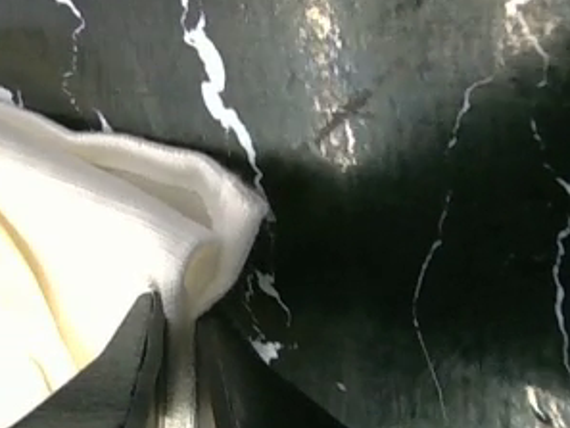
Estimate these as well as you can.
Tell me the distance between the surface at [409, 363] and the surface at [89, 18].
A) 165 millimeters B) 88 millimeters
B
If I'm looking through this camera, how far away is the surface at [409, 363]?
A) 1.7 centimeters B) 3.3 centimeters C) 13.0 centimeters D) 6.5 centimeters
C
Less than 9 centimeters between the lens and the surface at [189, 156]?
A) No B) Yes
A
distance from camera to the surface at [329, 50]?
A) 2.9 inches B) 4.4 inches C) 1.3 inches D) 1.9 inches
B
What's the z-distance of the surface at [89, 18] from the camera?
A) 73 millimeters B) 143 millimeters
B
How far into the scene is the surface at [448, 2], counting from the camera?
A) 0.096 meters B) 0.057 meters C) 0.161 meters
A
